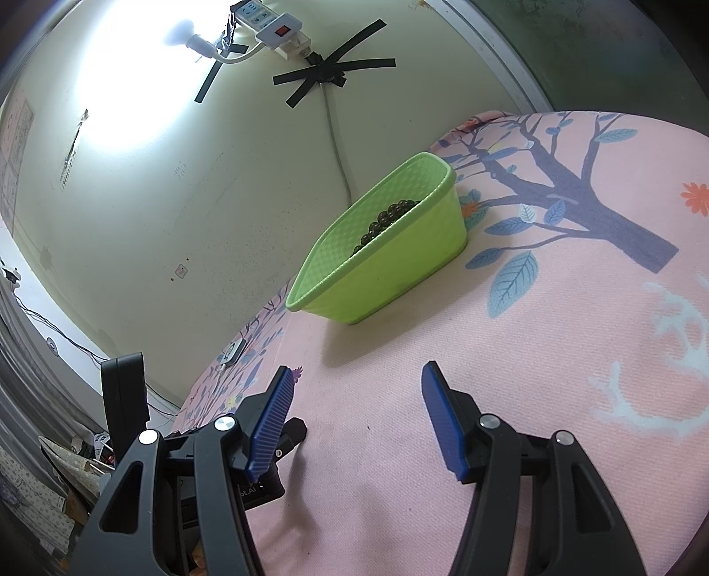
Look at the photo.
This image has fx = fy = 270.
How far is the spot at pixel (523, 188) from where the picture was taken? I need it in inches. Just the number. 6.8
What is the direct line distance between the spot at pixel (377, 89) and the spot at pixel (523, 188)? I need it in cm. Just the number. 33.6
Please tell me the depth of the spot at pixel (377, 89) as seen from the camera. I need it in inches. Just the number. 13.9
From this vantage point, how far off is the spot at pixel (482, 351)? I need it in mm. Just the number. 123
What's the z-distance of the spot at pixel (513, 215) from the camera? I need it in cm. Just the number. 16.4
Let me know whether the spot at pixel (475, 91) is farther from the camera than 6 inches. Yes
